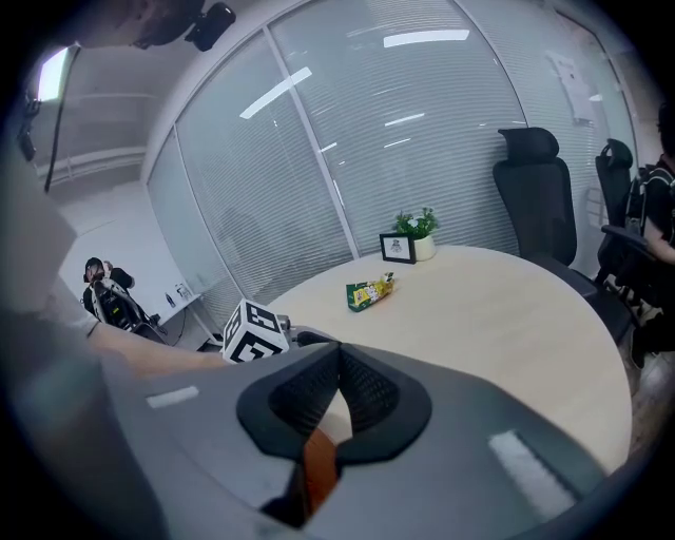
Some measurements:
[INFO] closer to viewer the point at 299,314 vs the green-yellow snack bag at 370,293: The green-yellow snack bag at 370,293.
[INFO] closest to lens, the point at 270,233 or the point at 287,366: The point at 287,366.
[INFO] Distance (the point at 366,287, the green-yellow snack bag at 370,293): 4 cm.
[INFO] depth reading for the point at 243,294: 127 cm.
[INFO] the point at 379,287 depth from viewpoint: 44 cm.
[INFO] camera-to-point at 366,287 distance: 48 cm.
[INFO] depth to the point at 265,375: 6 cm.
